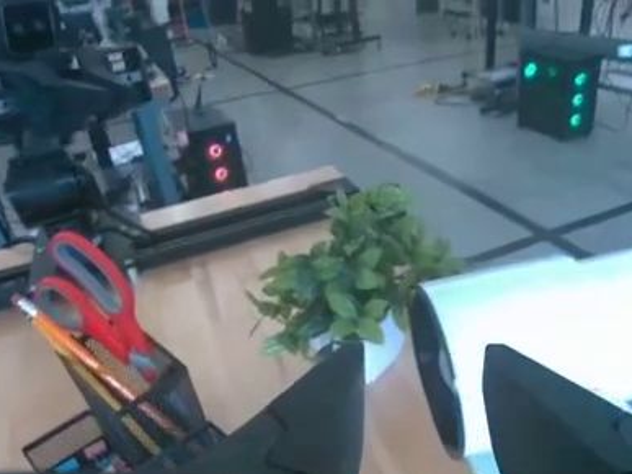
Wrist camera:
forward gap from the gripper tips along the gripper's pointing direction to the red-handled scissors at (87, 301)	262 mm
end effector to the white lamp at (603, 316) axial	169 mm
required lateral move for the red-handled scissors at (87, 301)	left
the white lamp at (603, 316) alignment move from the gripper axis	116 mm right and 57 mm down
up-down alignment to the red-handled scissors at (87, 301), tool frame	85 mm down
